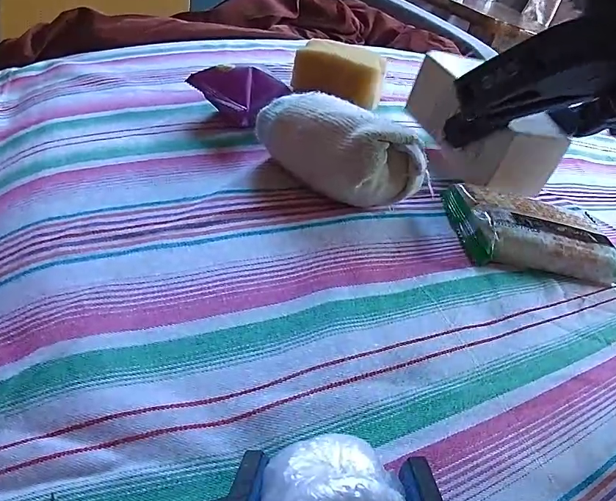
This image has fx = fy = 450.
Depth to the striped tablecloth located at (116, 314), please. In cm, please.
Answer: 14.7 centimetres, roughly.
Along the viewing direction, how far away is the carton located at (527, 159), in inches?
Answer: Its depth is about 9.2 inches.
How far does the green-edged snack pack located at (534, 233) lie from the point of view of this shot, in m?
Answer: The camera is 0.207 metres from the green-edged snack pack located at (534, 233).
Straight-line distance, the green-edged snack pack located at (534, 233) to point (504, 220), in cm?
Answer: I get 1.8 centimetres.
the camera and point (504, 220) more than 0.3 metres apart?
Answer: nope
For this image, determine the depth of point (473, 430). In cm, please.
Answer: 13.5 centimetres, roughly.
